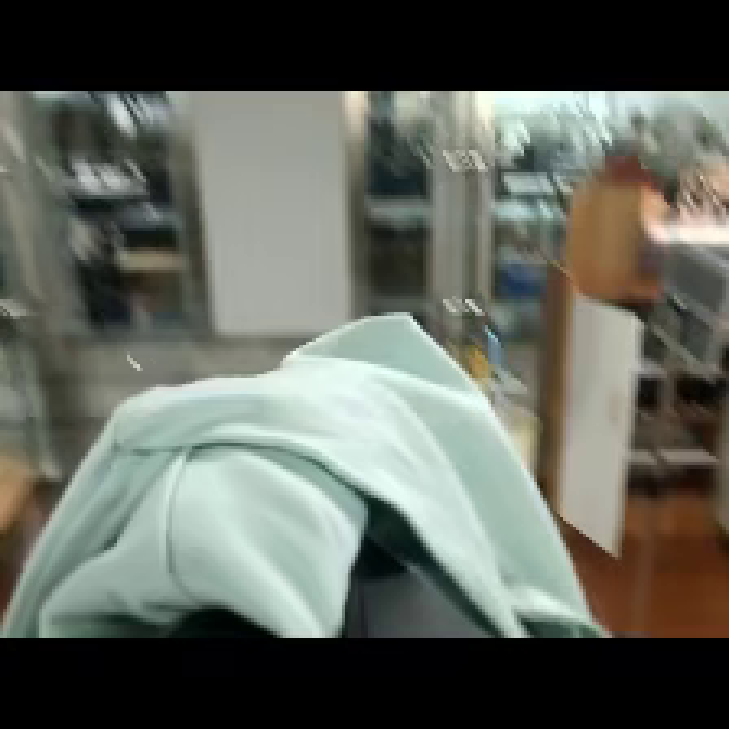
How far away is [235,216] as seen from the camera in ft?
9.420

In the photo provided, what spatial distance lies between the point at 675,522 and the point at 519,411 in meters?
0.697

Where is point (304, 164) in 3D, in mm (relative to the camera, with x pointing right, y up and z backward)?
(-44, 898, -2772)

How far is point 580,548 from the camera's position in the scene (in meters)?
2.714

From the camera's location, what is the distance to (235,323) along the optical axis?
3.065 meters

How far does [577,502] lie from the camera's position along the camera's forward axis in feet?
9.002

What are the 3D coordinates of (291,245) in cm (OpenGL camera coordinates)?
(-9.7, 62.6, -291.2)

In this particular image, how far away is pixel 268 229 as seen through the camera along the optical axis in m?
2.887

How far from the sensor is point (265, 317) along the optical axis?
304.8 centimetres

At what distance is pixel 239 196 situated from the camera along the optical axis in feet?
9.298

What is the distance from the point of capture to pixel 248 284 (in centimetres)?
299.5

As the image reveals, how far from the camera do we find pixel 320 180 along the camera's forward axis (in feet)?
9.174

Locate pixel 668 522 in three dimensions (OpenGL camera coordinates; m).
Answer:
(1.321, -0.437, -2.801)
